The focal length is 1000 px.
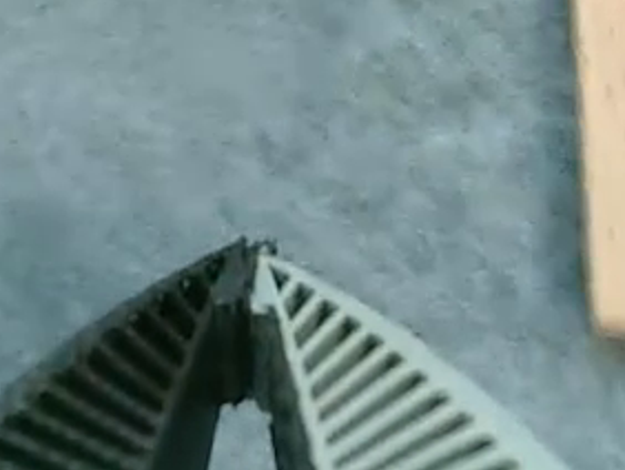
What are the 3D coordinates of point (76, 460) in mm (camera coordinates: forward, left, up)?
(93, 21, -20)

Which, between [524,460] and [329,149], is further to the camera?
[329,149]

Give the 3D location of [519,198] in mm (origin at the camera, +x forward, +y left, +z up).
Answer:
(175, -36, 6)

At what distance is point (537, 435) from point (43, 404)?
0.093 m

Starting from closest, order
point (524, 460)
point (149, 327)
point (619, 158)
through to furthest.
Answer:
point (524, 460), point (149, 327), point (619, 158)

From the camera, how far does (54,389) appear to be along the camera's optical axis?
0.327 feet

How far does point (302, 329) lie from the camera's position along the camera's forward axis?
11.1 cm

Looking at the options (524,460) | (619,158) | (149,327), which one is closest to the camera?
(524,460)

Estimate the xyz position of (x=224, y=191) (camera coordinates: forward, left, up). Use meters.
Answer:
(0.182, 0.016, 0.008)

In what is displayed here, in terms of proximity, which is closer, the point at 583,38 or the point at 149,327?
the point at 149,327

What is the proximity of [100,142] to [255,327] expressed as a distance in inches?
3.20

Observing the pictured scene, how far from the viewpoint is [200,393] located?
0.113m

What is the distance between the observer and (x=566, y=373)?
16.8 cm

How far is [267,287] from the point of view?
12.0cm

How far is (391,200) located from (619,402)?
4.9 centimetres

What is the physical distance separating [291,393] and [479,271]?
0.252 ft

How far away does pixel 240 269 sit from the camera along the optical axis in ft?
0.410

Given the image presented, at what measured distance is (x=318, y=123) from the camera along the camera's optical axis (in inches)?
7.19

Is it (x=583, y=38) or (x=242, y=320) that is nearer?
(x=242, y=320)

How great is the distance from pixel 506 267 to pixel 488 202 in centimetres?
1.2

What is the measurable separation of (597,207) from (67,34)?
0.344ft

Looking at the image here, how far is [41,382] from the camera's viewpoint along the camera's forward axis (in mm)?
101

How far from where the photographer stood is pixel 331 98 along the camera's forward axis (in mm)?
183
